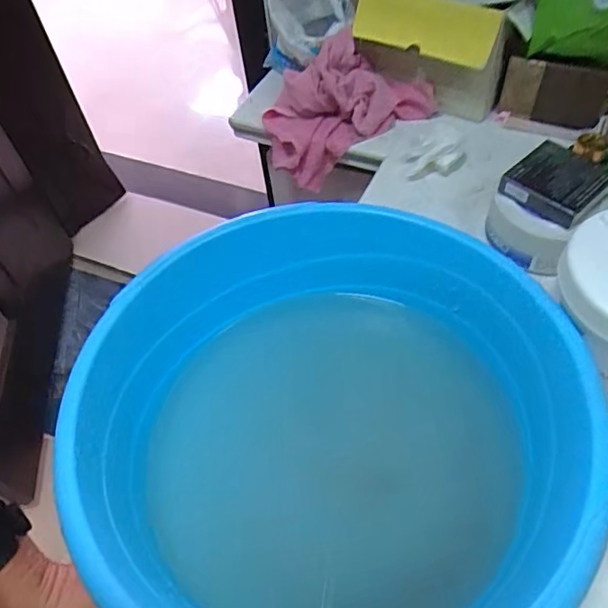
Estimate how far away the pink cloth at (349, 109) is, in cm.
67.1
